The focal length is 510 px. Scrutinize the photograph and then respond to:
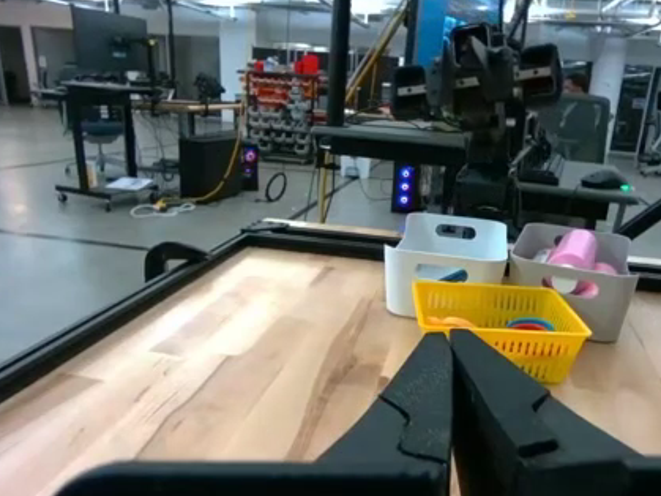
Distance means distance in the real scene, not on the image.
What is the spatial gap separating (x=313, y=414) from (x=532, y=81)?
0.41 metres

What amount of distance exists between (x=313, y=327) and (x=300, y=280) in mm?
144

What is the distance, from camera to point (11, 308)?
2445 mm

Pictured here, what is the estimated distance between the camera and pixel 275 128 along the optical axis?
466.8 cm

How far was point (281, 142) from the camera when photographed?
186.18 inches

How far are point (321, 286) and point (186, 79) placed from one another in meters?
4.57

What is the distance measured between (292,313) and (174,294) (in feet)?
0.49

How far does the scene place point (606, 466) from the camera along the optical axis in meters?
0.04

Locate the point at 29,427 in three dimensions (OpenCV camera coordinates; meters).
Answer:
(-0.212, 0.128, 0.388)

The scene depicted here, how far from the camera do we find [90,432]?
380mm

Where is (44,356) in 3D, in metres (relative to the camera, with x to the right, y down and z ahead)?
(-0.238, 0.091, 0.458)

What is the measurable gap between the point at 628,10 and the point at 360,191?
2637 mm

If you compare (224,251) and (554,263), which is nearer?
(554,263)

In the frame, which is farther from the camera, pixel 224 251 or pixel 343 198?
pixel 343 198

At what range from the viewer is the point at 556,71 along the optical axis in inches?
20.45

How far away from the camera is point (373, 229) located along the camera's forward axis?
2.872 ft

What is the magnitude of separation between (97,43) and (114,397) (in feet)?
12.83

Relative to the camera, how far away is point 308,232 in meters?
0.85

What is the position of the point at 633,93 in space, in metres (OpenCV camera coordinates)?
(2.596, -1.328, 4.104)

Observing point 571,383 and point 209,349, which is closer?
point 571,383

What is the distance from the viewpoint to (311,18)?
14.752ft

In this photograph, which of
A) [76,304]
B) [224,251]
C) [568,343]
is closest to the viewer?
[568,343]

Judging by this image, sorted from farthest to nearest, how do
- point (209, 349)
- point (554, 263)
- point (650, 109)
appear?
point (650, 109) → point (554, 263) → point (209, 349)
